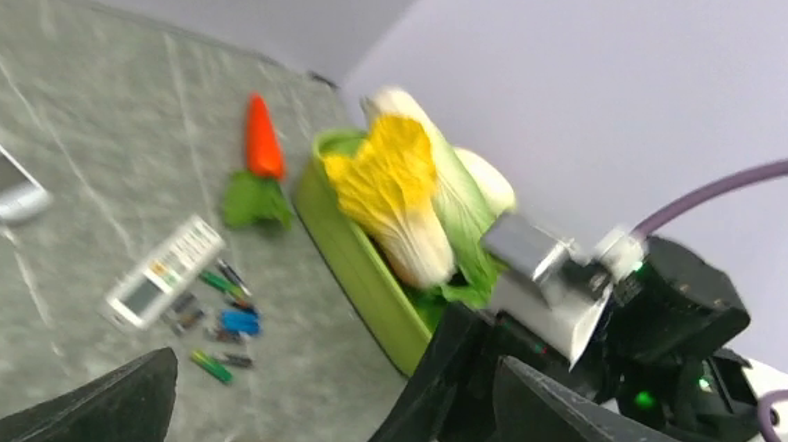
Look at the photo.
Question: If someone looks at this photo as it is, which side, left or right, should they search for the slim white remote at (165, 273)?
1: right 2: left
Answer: 2

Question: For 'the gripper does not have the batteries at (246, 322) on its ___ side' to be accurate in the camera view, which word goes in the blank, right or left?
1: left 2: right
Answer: 2

